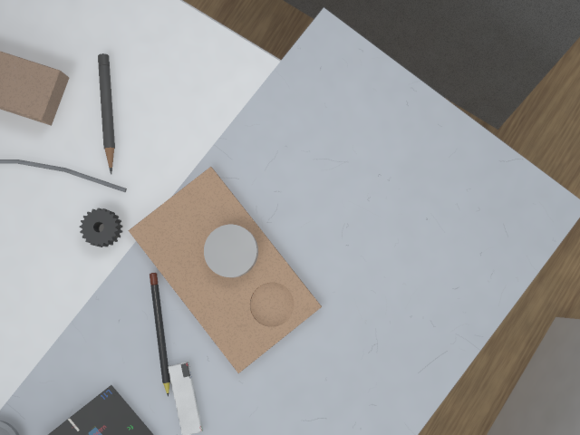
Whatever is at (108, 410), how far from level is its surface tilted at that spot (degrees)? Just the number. 30
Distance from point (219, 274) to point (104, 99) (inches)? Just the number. 9.0
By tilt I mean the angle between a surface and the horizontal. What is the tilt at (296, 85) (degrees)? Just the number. 0
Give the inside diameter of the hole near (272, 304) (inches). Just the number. 1.8
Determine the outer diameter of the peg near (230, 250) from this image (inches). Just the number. 2.2
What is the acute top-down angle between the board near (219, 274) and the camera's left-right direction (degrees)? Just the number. 52
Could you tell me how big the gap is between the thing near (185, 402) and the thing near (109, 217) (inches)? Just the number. 5.6
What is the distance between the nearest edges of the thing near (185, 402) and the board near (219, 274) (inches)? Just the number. 1.3
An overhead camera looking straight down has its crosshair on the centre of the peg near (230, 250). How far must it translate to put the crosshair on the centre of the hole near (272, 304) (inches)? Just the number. 2.7
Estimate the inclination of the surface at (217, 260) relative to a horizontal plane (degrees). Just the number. 0
